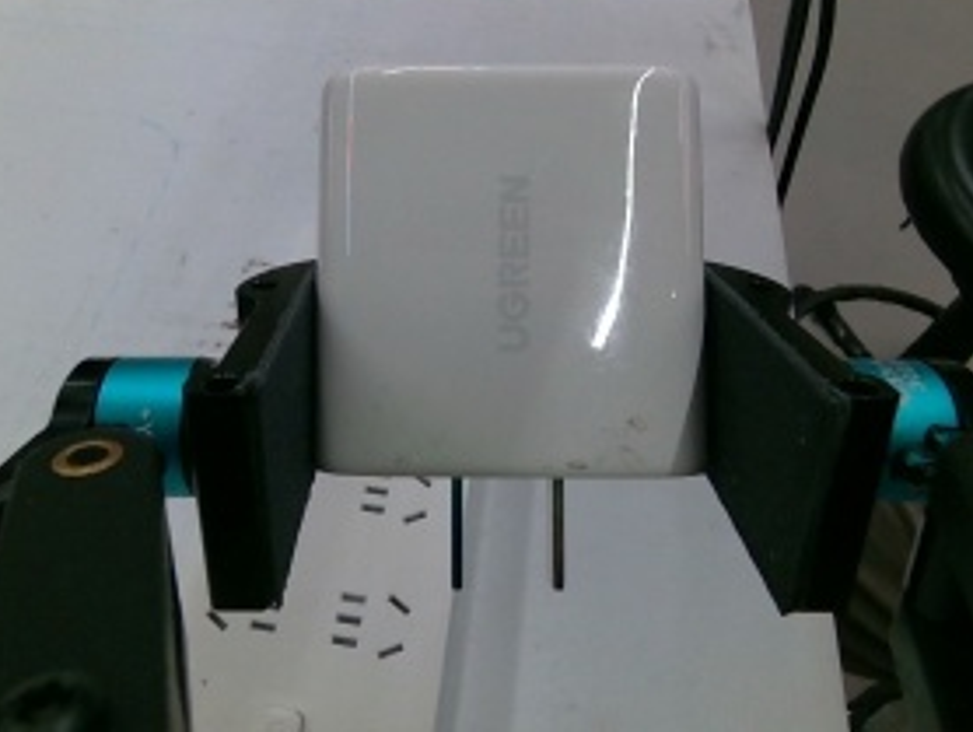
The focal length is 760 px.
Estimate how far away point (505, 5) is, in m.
0.463
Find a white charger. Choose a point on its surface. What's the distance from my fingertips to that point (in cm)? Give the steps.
Where the fingertips would meet: pixel (502, 362), depth ≈ 11.4 cm
White charger: pixel (512, 271), depth ≈ 9.0 cm
Forward = object depth - fingertip depth = 9.0 - 11.4 = -2.4 cm
Right of the fingertips ≈ -0.1 cm
Down from the fingertips ≈ -1.2 cm
Total distance = √(forward² + right² + down²) = √((-2.4)² + (-0.1)² + (-1.2)²) = 2.7 cm
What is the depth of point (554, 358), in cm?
9.0
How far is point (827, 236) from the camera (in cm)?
122.2
